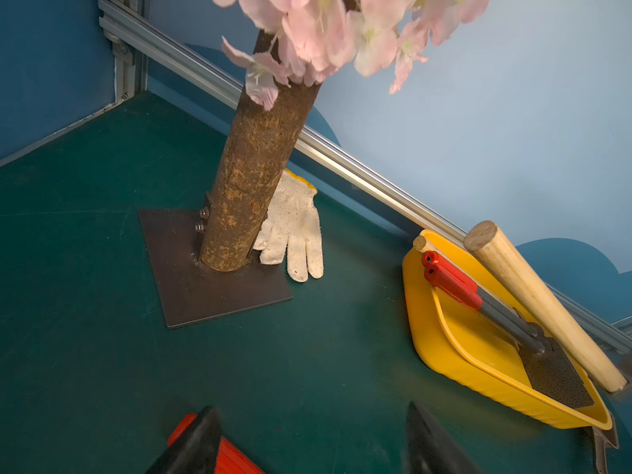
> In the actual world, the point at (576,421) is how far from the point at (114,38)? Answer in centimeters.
80.6 cm
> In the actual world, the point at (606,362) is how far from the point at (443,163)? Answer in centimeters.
36.2 cm
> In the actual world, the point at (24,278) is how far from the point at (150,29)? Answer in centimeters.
35.2 cm
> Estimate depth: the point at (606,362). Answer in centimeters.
37.3 cm
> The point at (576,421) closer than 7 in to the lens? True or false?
false
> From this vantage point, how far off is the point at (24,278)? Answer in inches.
8.1 in
